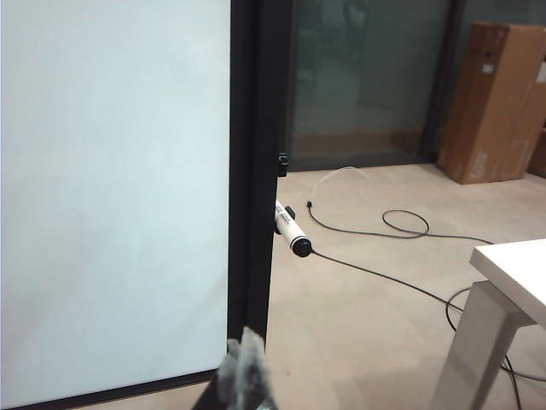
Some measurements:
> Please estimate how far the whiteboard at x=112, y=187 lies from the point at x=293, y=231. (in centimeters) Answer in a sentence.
The actual distance between the whiteboard at x=112, y=187 and the point at x=293, y=231 is close to 13.6 centimetres.
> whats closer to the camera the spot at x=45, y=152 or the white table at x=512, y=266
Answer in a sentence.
Looking at the spot at x=45, y=152 and the white table at x=512, y=266, the camera sits closer to the spot at x=45, y=152.
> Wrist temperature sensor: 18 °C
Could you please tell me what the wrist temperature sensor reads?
18 °C
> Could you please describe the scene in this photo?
The view shows an indoor space with a large white panel in a black frame on the left and part of a white table on the right. A white cylindrical device with a black end sticks out from behind the frame, and dark cables run across the pale floor. Glass panels and tall cardboard boxes stand in the background.
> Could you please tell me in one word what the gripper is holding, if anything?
Nothing
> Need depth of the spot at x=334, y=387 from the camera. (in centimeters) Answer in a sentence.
From the lens, the spot at x=334, y=387 is about 114.0 centimetres away.
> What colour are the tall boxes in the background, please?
Brown
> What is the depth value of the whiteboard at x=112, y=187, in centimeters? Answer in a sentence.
The distance from the camera to the whiteboard at x=112, y=187 is 28.0 centimetres.
